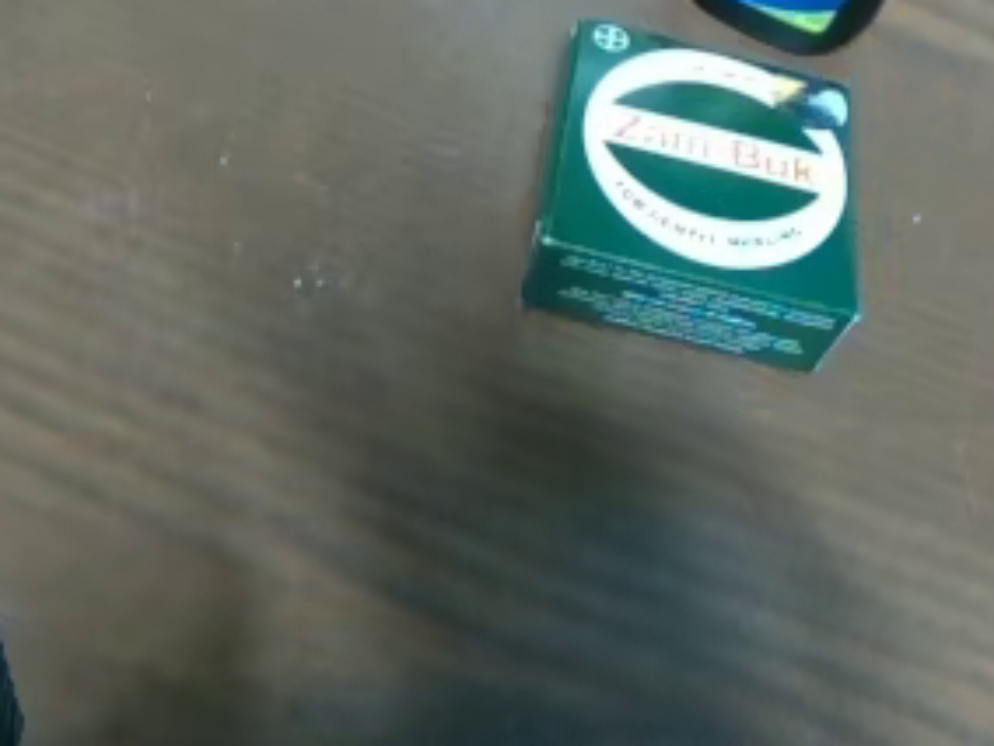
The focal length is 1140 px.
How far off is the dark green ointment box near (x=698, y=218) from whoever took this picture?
about 22.4 cm
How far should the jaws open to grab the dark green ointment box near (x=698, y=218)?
about 6.4 cm
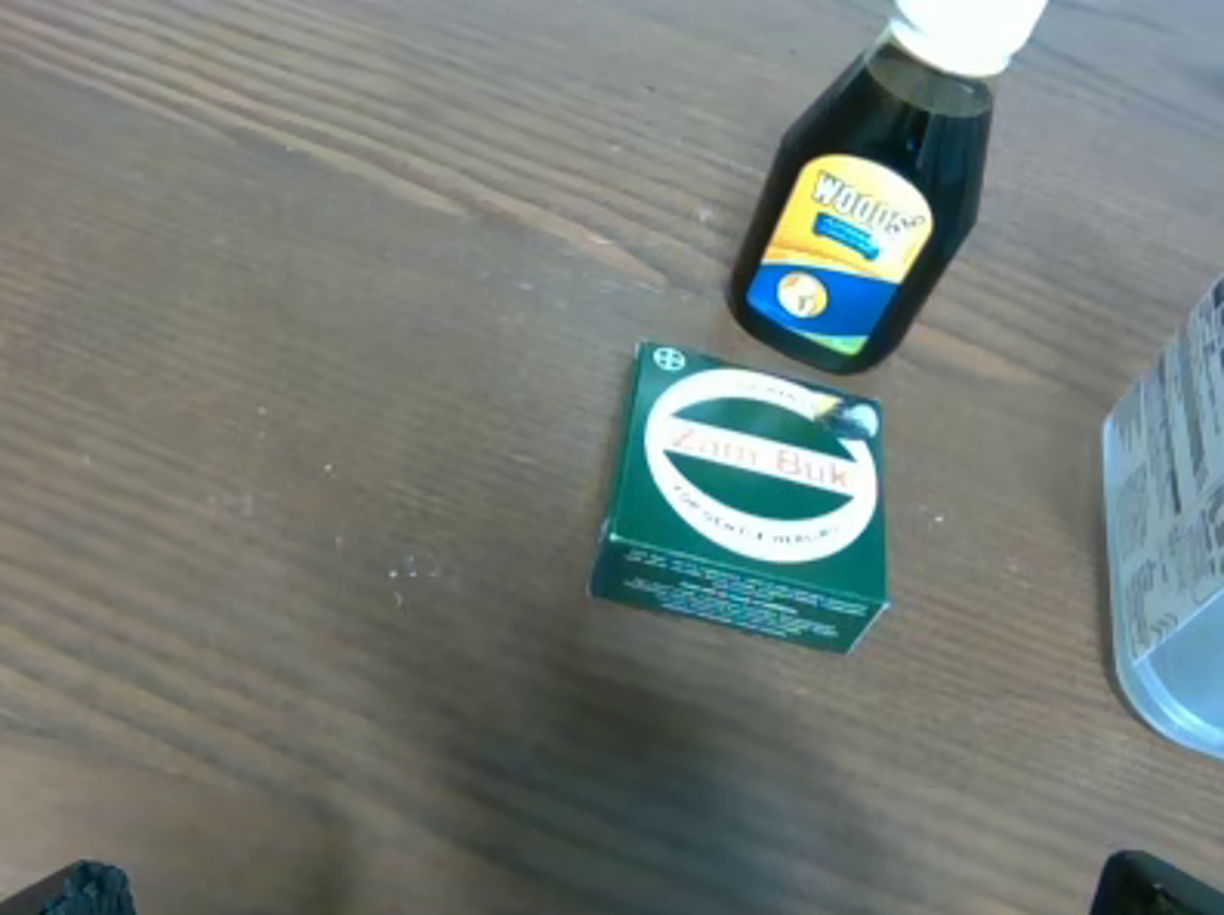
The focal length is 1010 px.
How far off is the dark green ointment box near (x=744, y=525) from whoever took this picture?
about 22.3 cm
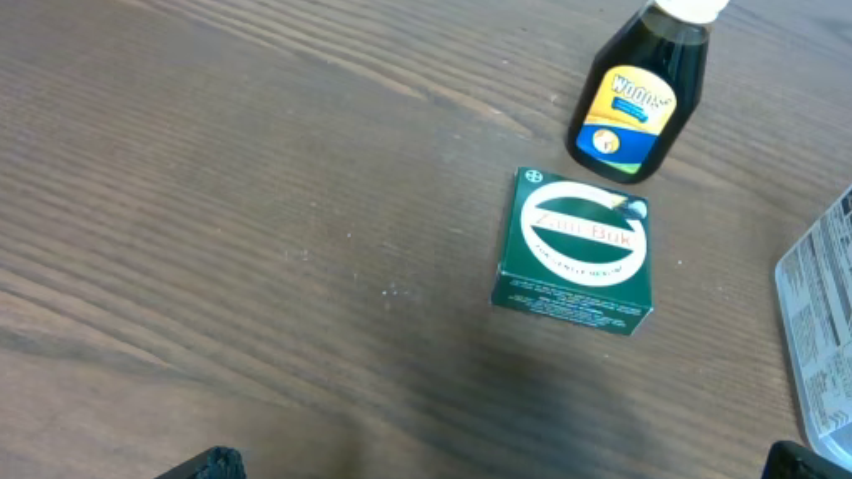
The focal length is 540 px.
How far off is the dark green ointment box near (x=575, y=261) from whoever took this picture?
about 22.4 cm
